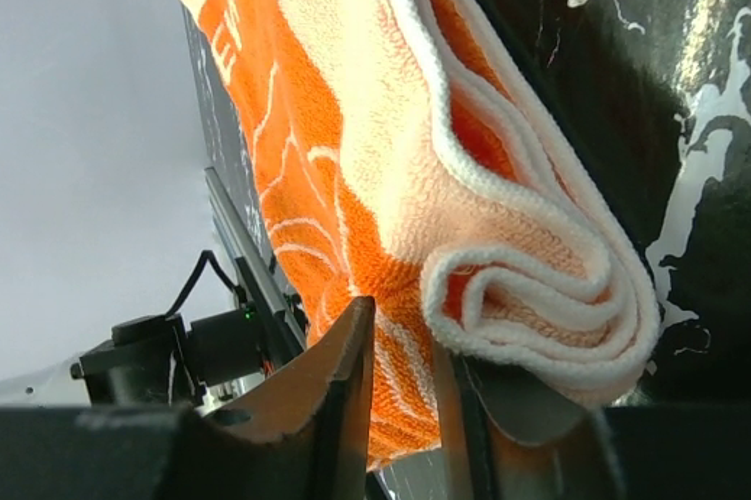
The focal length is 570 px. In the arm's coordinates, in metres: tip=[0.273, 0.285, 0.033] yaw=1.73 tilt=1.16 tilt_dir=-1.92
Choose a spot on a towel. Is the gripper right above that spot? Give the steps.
Towel: pixel (421, 185)
Where the gripper would land: (402, 309)
Offset right in the picture ≈ 0.022 m
Offset up in the picture ≈ 0.041 m
Picture right, in the arm's axes = (cos(yaw), sin(yaw)) = (cos(1.73), sin(1.73)) = (-0.159, 0.987)
Picture up, in the arm's axes = (-sin(yaw), cos(yaw)) = (-0.987, -0.159)
Move = offset right × picture right + offset up × picture up = 0.022 × (-0.159, 0.987) + 0.041 × (-0.987, -0.159) = (-0.044, 0.015) m
New position = tip + move = (0.273, 0.285) + (-0.044, 0.015) = (0.229, 0.300) m
Length of the move = √((-0.044)² + 0.015²) = 0.046 m
Lined up (within 0.02 m)? 0.046 ≥ 0.02, so no
